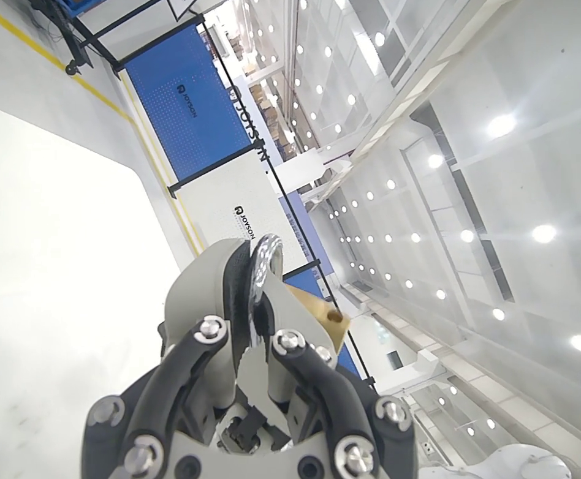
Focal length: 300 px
In terms of distance to the camera, which is greater: point (142, 44) or point (494, 75)?
Answer: point (494, 75)
Say which is nearer to the lens: point (344, 62) or point (38, 459).
Answer: point (38, 459)
Which is nearer to the camera, would you say: point (214, 93) or point (138, 261)?
Answer: point (138, 261)
If I'm looking through this camera, how far away is point (182, 143)?
Answer: 3.13 meters
how far away is point (344, 62) from point (494, 75)
Answer: 3.14 meters
